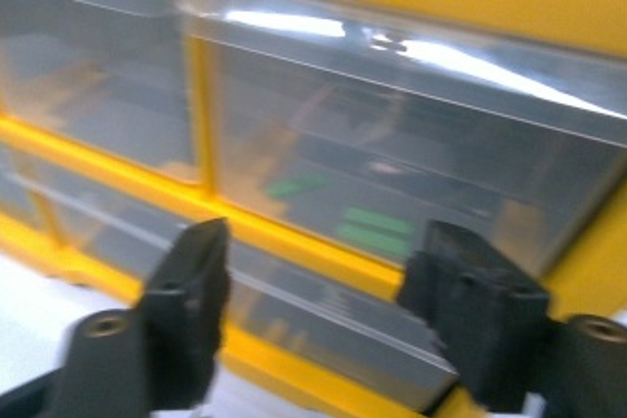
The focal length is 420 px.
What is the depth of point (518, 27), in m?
0.082
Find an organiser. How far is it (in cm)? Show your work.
Position in the image: (397, 121)
Endpoints: (214, 103), (616, 183)
Size in pixels = sqrt((616 - 214)^2 + (183 - 103)^2) = 410 px
Real size ≈ 11.4 cm
Distance from the camera = focal length * real size / size in pixels = 420 * 11.4 / 410 = 11.7 cm
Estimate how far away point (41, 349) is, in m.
0.246
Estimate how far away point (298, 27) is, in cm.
10.2
